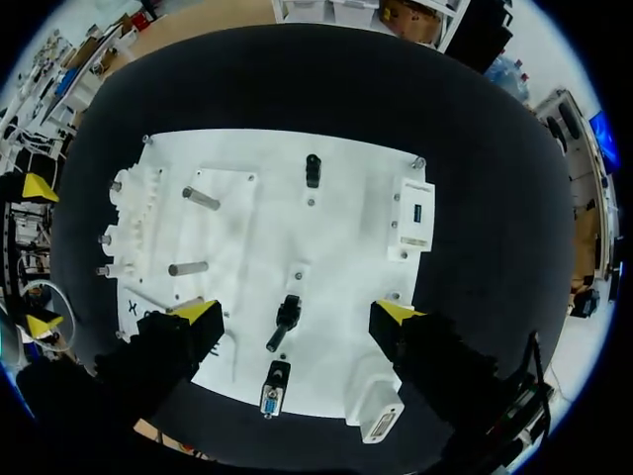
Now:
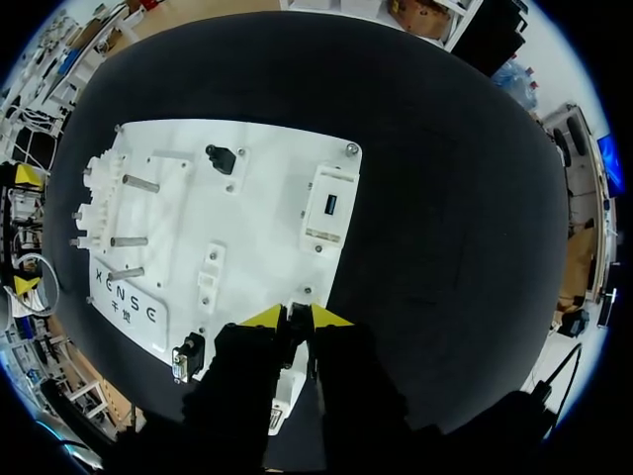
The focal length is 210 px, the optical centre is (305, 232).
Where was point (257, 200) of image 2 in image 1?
[340, 213]
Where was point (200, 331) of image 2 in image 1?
[281, 357]
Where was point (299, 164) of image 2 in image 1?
[375, 177]
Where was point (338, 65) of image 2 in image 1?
[383, 81]
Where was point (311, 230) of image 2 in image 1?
[403, 237]
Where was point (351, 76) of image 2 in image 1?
[397, 92]
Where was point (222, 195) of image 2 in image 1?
[301, 209]
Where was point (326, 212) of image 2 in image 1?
[415, 220]
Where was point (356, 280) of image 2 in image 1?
[430, 280]
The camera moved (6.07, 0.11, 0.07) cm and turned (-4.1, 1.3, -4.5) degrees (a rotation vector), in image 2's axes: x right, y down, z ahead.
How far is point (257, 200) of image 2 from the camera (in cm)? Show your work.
Same point in image 1: (340, 213)
Lens distortion: small
Corrected for the turn = (340, 213) rotated by (4.1, -1.3, 4.5) degrees = (337, 200)
Disparity in x = 337 - 257 = 80 px
Pixels from centre = 337 - 305 = 32 px
Depth = (focal length · move right - pixels from centre · move ahead) / disparity = (210 · 6.07 - 32 · 0.07) / 80 = (1274.7 - 2.24) / 80 = 1272.46 / 80 = 15.9 cm
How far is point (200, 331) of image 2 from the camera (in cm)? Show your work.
Same point in image 1: (281, 357)
Lens distortion: too large to triangulate
Estimated depth ≈ 15.3 cm
